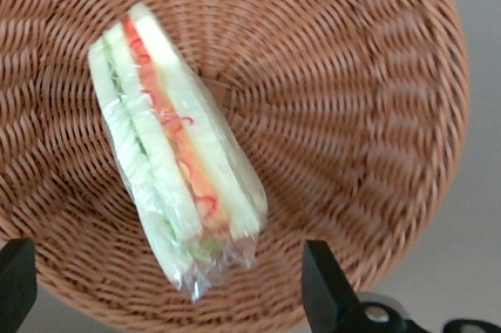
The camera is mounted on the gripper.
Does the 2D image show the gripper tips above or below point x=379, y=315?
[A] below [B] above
[B] above
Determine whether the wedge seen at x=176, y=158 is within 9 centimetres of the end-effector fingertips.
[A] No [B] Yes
[B] Yes
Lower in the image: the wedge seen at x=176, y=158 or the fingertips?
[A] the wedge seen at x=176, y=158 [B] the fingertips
[B] the fingertips
